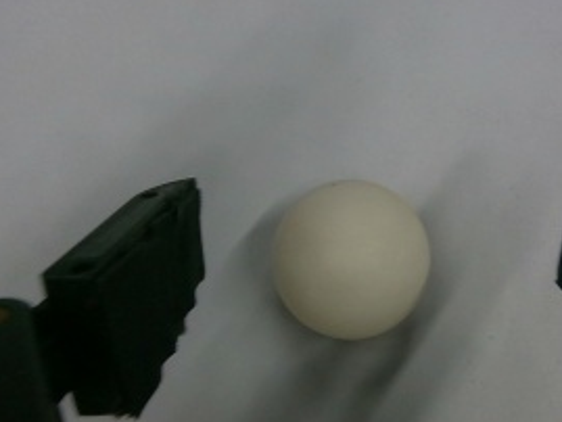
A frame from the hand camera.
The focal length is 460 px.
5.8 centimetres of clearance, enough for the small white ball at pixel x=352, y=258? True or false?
true
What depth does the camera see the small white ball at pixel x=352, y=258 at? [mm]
Its depth is about 100 millimetres.
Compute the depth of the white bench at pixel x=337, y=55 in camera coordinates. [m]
0.15 metres from the camera.
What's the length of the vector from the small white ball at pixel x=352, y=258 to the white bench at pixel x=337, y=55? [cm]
My estimate is 8 centimetres.
